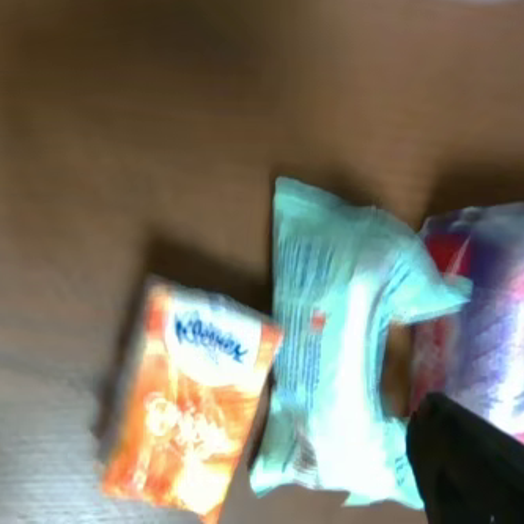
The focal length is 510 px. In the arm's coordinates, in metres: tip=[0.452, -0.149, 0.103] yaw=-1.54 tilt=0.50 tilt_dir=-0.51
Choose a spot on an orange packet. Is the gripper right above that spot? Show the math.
Orange packet: at (210, 342)
Going straight down, the gripper lands at: (120, 320)
Offset right in the image ≈ 0.026 m
Offset up in the image ≈ -0.003 m
Image right, in the arm's axes = (cos(yaw), sin(yaw)) = (cos(-1.54), sin(-1.54)) = (0.031, -1.000)
Image up, in the arm's axes = (-sin(yaw), cos(yaw)) = (1.000, 0.031)
Move = offset right × image right + offset up × image up = 0.026 × (0.031, -1.000) + (-0.003) × (1.000, 0.031) = (-0.002, -0.026) m
Goal = tip + move = (0.452, -0.149) + (-0.002, -0.026) = (0.450, -0.175) m
Length of the move = √((-0.002)² + (-0.026)²) = 0.026 m
Lined up (within 0.02 m)? 0.026 ≥ 0.02, so no
